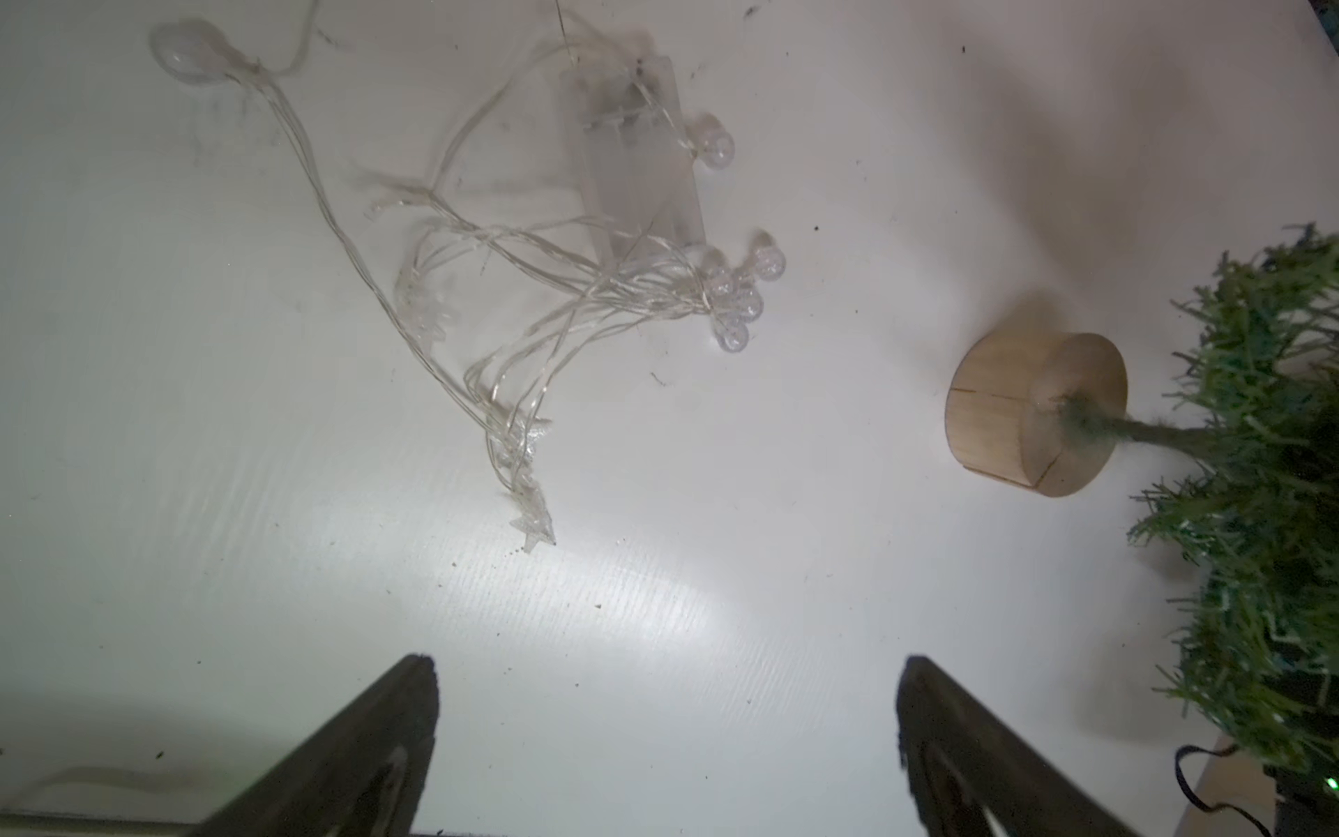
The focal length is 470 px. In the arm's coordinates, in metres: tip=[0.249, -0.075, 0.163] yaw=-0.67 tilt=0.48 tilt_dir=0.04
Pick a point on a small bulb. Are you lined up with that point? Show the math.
Small bulb: at (718, 144)
Where the gripper would land: (557, 475)
Gap right in the picture ≈ 0.085 m
Gap up in the picture ≈ 0.154 m
Picture right, in the arm's axes = (cos(yaw), sin(yaw)) = (cos(-0.67), sin(-0.67)) = (0.784, -0.621)
Picture up, in the arm's axes = (-sin(yaw), cos(yaw)) = (0.621, 0.784)
Move = gap right × picture right + gap up × picture up = 0.085 × (0.784, -0.621) + 0.154 × (0.621, 0.784) = (0.162, 0.068) m
New position = tip + move = (0.249, -0.075) + (0.162, 0.068) = (0.411, -0.007) m
Distance to move = √(0.162² + 0.068²) = 0.176 m
Lined up (within 0.02 m)? 0.176 ≥ 0.02, so no
